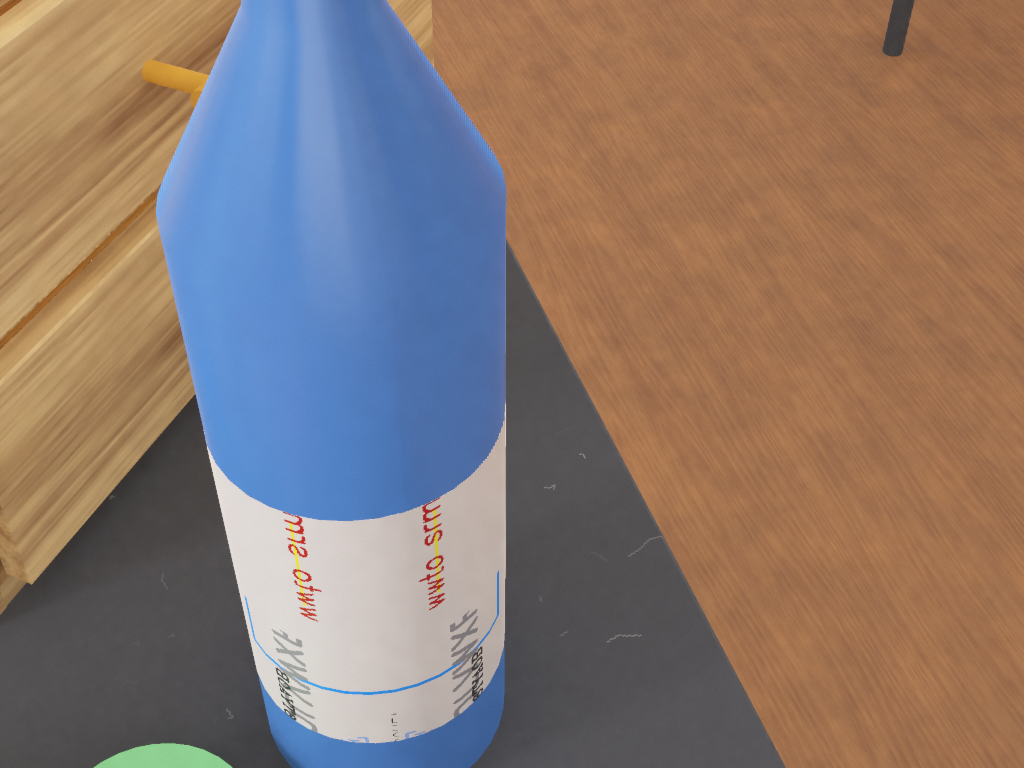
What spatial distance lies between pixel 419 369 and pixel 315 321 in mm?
32

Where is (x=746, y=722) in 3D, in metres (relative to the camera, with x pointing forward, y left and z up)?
(0.508, -0.086, -0.124)

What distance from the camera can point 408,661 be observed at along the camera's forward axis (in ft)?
1.40

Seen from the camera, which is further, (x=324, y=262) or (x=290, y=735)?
(x=290, y=735)

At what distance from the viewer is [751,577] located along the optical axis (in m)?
1.31

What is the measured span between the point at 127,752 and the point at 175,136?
0.23 m

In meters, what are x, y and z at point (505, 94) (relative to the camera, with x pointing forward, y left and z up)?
(1.878, 0.009, 0.392)

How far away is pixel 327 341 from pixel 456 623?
133mm

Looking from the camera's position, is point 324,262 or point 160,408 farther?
point 160,408

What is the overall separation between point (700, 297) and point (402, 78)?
1296 millimetres

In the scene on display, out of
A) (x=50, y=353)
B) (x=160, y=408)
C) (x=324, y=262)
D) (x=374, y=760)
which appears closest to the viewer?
(x=324, y=262)

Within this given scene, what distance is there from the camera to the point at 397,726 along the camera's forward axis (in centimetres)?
45.1

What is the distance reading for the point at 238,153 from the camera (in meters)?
0.31

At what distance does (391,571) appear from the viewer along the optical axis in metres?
0.39

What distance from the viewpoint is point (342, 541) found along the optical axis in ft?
1.25

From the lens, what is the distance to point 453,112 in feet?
1.09

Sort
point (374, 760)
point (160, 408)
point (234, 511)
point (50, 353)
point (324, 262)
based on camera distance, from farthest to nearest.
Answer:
point (160, 408) > point (50, 353) > point (374, 760) > point (234, 511) > point (324, 262)

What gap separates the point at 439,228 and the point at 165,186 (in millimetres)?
71

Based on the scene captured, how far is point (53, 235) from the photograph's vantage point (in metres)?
0.48

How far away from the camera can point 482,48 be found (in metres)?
1.96

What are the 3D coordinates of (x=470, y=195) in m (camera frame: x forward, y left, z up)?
(0.333, 0.010, 0.045)

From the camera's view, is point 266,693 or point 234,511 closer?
point 234,511

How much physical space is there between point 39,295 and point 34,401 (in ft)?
0.13
